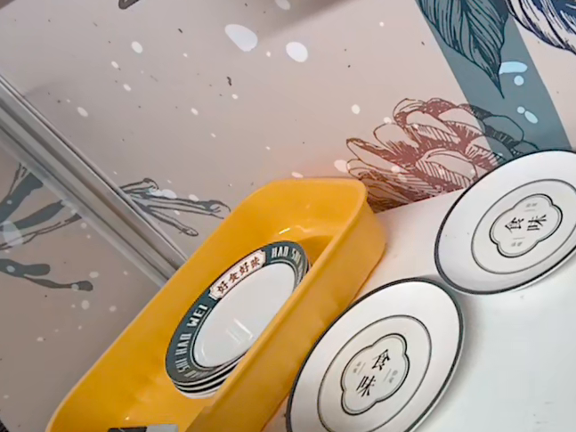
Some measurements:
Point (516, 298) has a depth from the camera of 492 mm.
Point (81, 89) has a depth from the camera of 856 mm.
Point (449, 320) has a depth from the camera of 520 mm.
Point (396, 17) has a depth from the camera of 594 mm.
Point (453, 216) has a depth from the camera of 611 mm.
